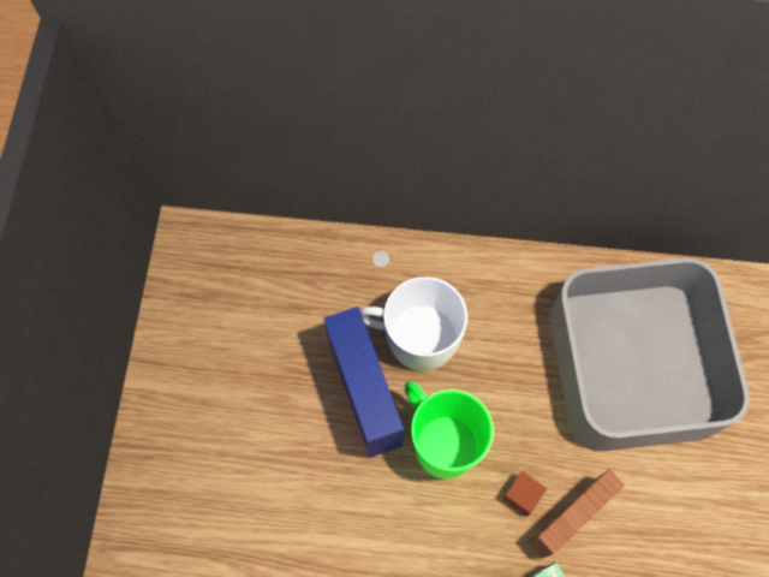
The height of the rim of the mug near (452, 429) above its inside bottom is 10.2 cm.
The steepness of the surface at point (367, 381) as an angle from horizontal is 0 degrees.
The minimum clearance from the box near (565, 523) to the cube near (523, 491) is 2.2 cm.
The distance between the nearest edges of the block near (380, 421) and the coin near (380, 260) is 9.3 cm.
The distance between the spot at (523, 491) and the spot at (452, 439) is 10.6 cm.
